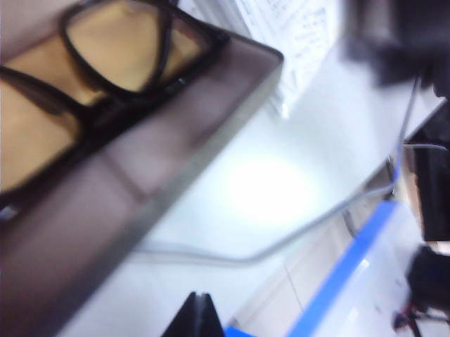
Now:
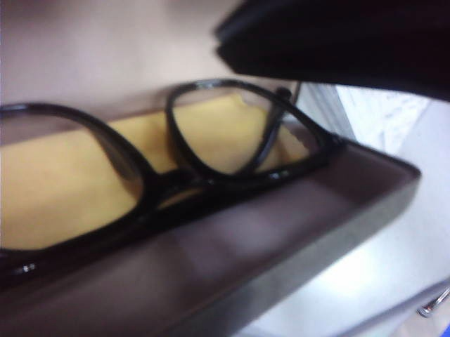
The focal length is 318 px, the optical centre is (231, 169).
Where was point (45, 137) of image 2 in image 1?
out of view
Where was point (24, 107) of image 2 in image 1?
out of view
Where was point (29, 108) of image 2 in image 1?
out of view
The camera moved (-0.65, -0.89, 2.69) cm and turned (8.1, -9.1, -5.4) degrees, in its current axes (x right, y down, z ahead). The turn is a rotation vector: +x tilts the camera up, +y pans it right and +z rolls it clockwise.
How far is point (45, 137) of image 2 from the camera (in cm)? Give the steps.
In image 1: out of view, so can't triangulate
Depth by eye ≈ 9.4 cm
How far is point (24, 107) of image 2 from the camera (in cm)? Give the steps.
In image 1: out of view, so can't triangulate
Depth by eye ≈ 10.0 cm
